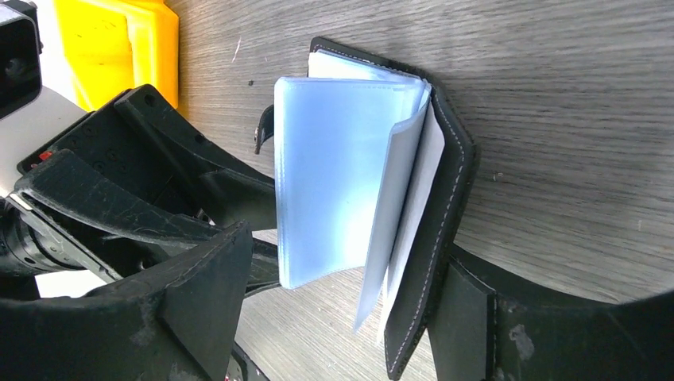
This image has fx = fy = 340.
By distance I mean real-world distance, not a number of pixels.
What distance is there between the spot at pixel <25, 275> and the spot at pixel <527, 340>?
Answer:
I'd say 26.9cm.
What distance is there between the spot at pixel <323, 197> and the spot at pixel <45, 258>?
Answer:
I'd say 16.3cm.
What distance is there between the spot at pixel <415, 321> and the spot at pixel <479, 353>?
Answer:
I'd say 3.0cm.
